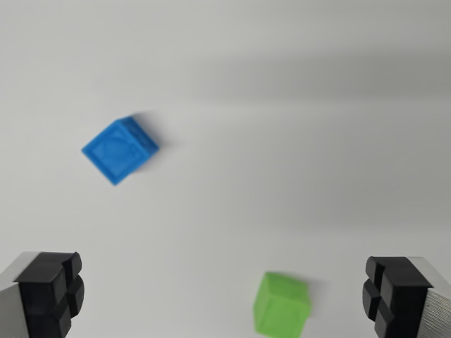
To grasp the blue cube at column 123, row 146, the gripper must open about 0.069 m.
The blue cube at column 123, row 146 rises 0.050 m from the table.
